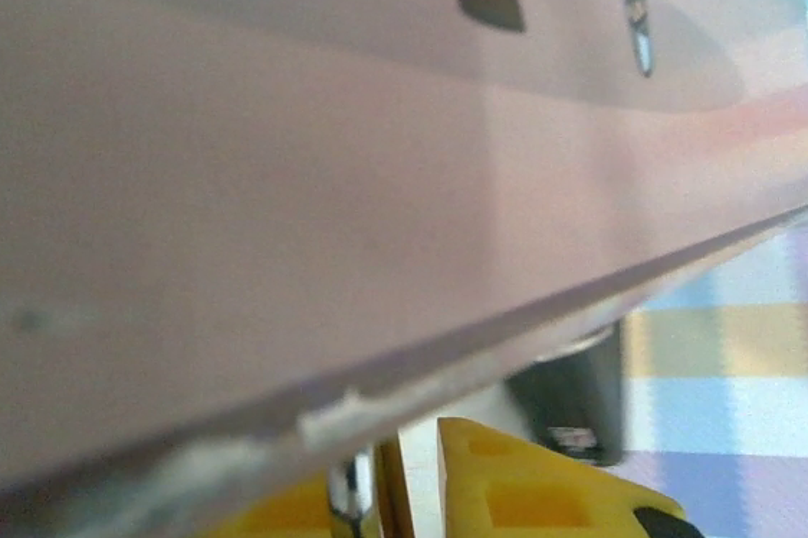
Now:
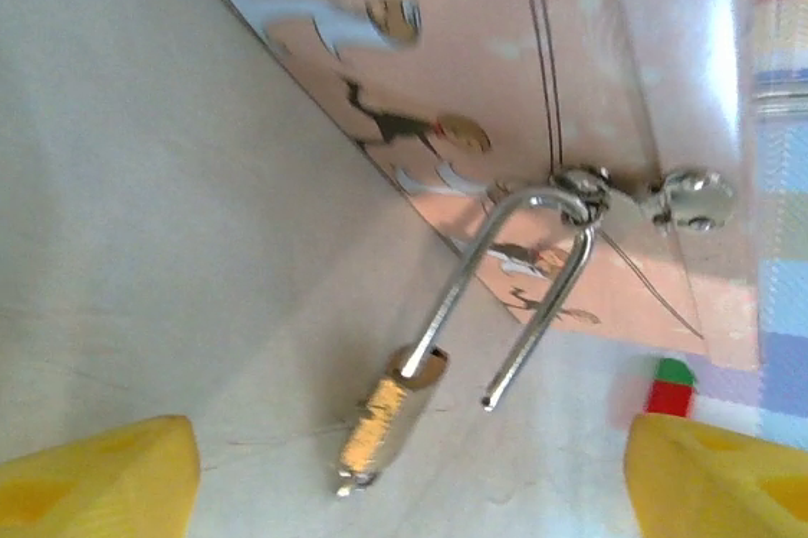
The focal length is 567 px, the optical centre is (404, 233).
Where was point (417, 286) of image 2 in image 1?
out of view
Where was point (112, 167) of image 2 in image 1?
out of view
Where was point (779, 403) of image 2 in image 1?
hidden
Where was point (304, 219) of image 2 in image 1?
out of view
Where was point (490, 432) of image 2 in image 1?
out of view
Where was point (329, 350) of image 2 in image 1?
out of view
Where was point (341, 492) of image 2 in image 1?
out of view
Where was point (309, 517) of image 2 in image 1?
out of view
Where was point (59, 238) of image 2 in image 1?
out of view
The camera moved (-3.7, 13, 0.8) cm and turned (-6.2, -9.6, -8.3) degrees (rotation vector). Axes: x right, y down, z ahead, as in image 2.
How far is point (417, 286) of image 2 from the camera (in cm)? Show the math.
In image 1: out of view, so can't triangulate
Estimated depth ~ 16.9 cm
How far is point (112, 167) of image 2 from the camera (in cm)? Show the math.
In image 1: out of view, so can't triangulate
Estimated depth ~ 9.2 cm
